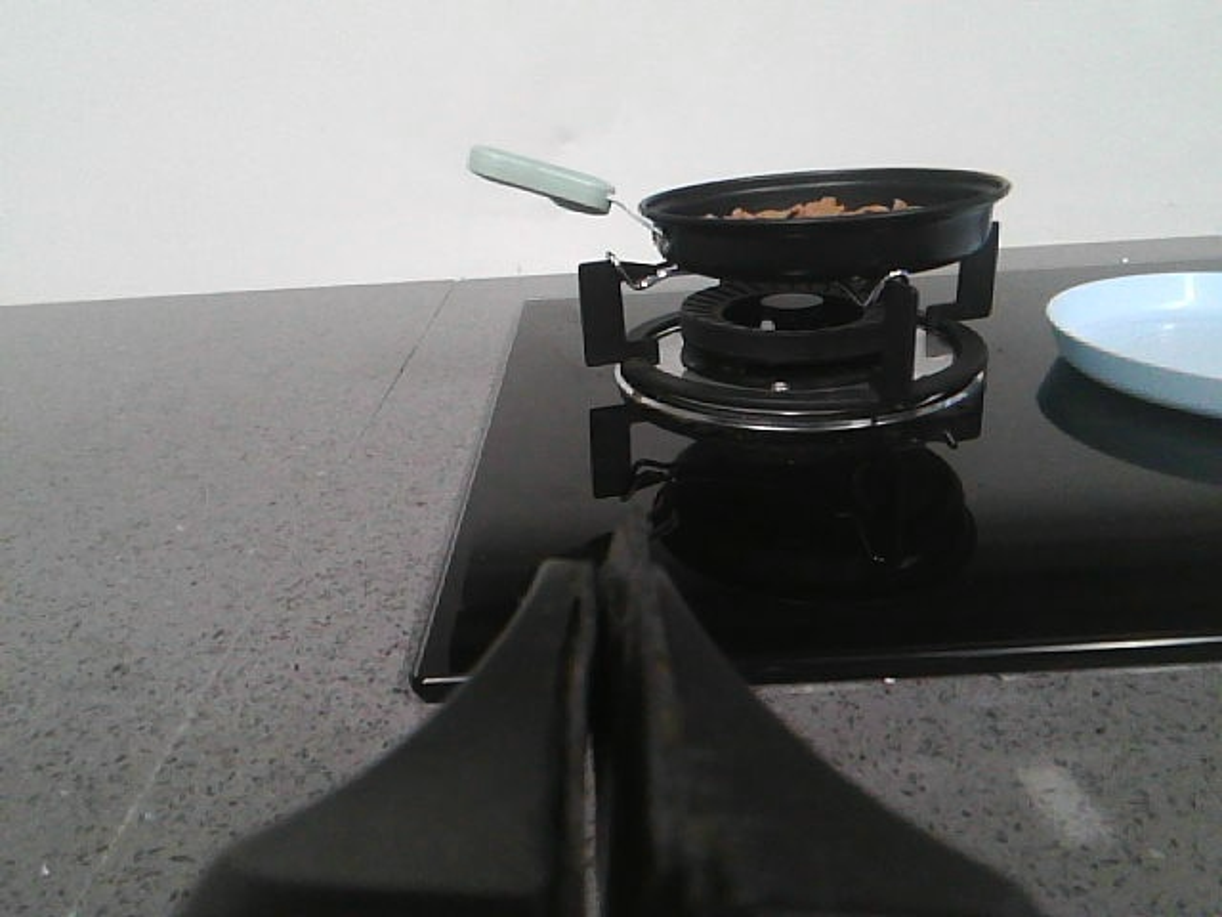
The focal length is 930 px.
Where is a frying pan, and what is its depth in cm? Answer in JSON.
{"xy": [944, 224], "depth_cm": 38.2}
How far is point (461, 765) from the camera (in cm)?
7.1
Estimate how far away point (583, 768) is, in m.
0.087
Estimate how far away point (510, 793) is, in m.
0.067
